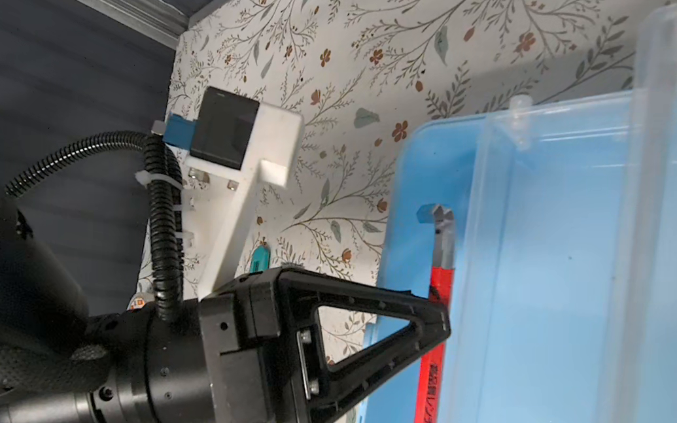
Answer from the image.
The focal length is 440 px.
Prompt: From the viewpoint of this shot, is the red-sleeved hex key @ [427, 406] under 10 centimeters away? (yes/no)
Response: no

Prompt: How far is the point at [205, 317] from me, looking through this camera? No need to be exact.
Response: approximately 16 centimeters

Prompt: Can you tell how far the point at [262, 19] is from the camera? No need to be exact.
Response: approximately 58 centimeters

